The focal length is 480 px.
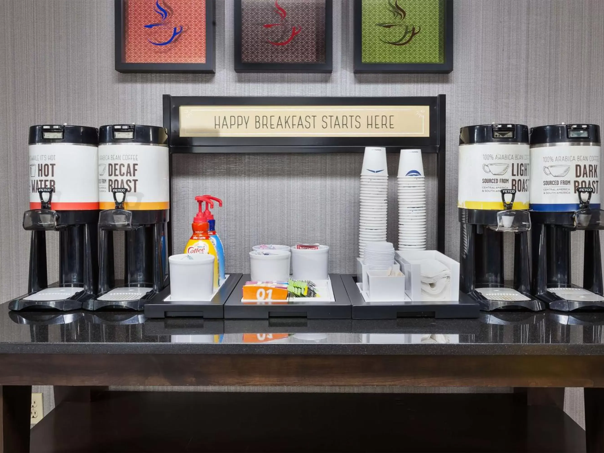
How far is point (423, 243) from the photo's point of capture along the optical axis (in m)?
1.41

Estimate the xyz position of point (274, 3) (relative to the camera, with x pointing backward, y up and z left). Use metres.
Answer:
(-1.51, 0.69, 0.09)

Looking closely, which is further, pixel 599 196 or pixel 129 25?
pixel 129 25

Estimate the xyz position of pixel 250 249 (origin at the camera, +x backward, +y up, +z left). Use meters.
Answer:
(-1.57, -0.07, 0.17)

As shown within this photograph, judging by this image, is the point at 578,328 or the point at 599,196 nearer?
the point at 578,328

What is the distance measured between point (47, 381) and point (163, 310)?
27 cm

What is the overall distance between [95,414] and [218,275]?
1.74 feet

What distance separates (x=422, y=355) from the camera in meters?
0.96

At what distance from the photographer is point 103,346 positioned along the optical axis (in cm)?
96

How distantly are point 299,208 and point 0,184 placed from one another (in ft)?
3.19

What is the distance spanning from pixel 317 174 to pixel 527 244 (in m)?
0.65

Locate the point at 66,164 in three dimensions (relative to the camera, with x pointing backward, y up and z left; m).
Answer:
(-1.25, 0.16, 0.61)

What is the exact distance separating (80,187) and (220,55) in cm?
61

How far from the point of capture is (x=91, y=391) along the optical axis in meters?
1.45

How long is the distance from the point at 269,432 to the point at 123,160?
79 centimetres

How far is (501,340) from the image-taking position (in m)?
0.97

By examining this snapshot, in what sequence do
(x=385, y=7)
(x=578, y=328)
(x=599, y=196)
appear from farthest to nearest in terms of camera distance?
1. (x=385, y=7)
2. (x=599, y=196)
3. (x=578, y=328)

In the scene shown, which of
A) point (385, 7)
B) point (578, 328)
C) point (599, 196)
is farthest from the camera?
point (385, 7)

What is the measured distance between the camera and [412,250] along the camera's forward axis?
54.4 inches

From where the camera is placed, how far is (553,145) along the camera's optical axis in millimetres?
1234

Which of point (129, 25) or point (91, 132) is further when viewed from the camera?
point (129, 25)

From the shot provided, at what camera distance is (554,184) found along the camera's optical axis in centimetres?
123

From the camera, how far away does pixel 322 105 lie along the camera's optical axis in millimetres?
1483
